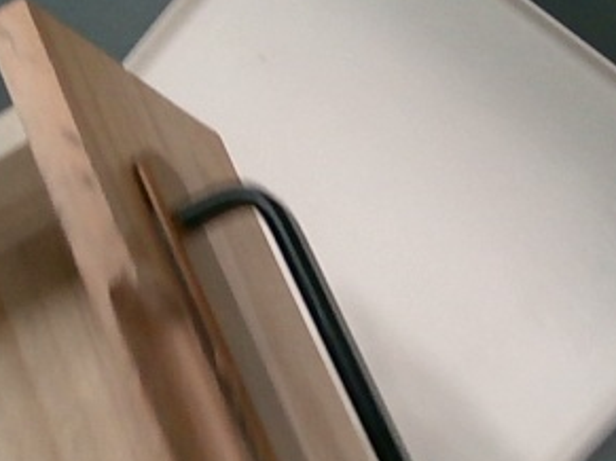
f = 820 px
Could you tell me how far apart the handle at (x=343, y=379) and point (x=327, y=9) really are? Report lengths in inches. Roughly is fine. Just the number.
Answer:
15
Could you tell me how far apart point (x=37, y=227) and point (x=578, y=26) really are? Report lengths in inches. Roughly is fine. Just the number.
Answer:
14
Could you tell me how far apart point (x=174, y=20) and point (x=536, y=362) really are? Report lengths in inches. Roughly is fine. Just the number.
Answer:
13
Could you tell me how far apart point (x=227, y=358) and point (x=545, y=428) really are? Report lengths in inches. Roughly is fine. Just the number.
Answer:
13
